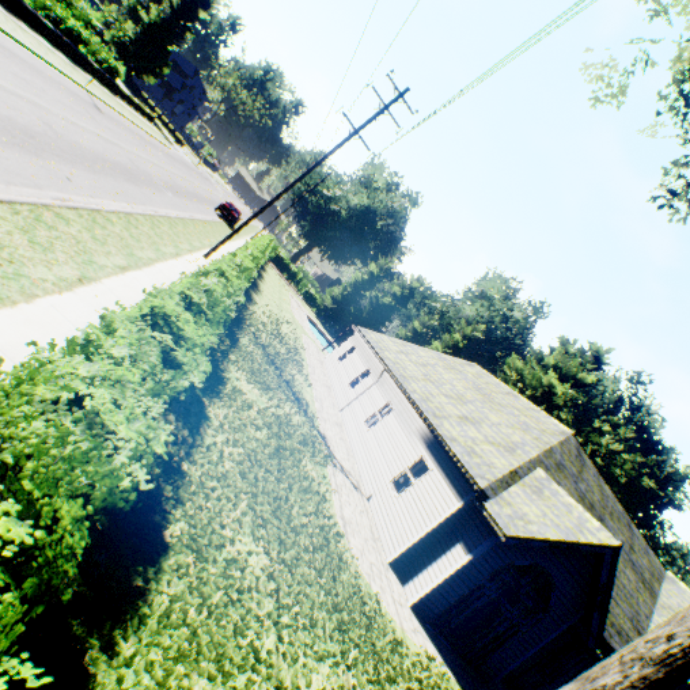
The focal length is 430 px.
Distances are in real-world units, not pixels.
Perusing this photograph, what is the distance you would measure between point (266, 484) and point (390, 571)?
5433mm

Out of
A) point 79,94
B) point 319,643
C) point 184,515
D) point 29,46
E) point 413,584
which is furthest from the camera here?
point 79,94

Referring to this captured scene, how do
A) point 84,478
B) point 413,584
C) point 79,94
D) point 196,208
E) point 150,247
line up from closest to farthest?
point 84,478 < point 413,584 < point 150,247 < point 79,94 < point 196,208

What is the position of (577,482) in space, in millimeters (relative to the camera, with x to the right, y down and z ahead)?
(9223, 5431, 17034)

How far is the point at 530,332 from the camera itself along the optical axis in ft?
217

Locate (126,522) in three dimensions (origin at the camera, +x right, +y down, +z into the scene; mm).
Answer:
(-2559, 2084, 5218)

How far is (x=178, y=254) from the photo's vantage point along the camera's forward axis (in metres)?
16.2

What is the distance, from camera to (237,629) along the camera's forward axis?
5.60 m

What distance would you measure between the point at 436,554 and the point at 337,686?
6376 millimetres

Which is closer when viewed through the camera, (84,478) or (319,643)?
(84,478)

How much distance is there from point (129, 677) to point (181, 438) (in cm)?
401

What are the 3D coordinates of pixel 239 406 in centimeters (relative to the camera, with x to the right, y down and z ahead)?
(-264, 155, 1107)

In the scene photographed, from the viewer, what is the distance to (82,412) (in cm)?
336

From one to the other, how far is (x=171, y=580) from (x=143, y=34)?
66.3 metres

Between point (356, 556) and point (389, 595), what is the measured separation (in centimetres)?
129

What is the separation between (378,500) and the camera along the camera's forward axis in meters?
15.0

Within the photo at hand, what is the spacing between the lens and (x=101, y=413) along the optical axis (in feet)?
10.7

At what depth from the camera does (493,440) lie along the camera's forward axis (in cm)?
1565

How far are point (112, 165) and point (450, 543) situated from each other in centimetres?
1848

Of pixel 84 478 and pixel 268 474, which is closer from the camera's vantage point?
pixel 84 478

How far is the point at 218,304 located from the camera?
8620 mm

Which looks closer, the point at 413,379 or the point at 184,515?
the point at 184,515

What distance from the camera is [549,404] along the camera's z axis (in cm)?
4880
